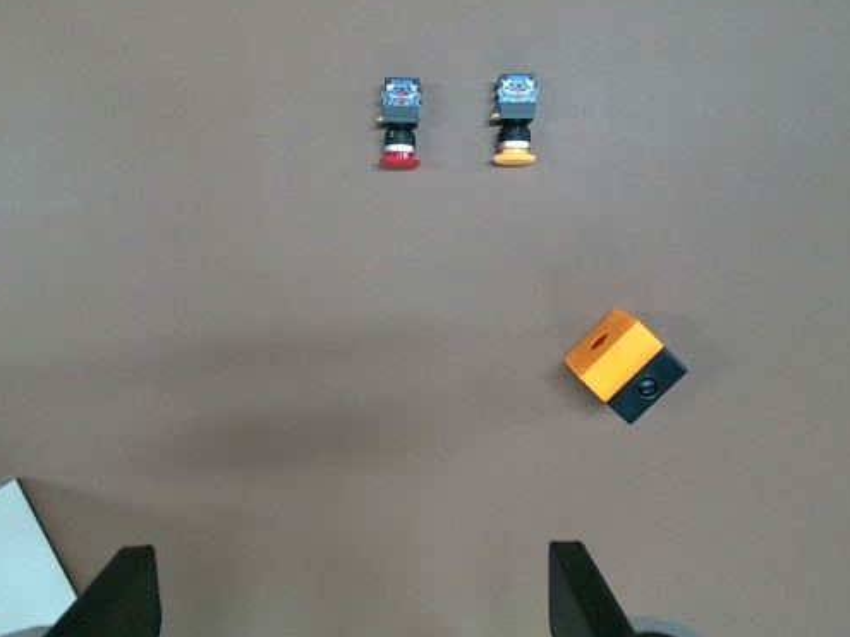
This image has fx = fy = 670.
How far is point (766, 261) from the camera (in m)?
0.64
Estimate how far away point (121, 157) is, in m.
0.65
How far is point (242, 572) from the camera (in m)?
0.71
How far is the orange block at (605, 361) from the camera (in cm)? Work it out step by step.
Actual size ~ 7.0 cm
Edge pixels: (585, 382), (642, 325)
Apparent size = sqrt((642 - 585)**2 + (382 - 325)**2) = 81 px
Depth = focal length * actual size / apparent size = 670 * 7.0 / 81 = 57.9 cm
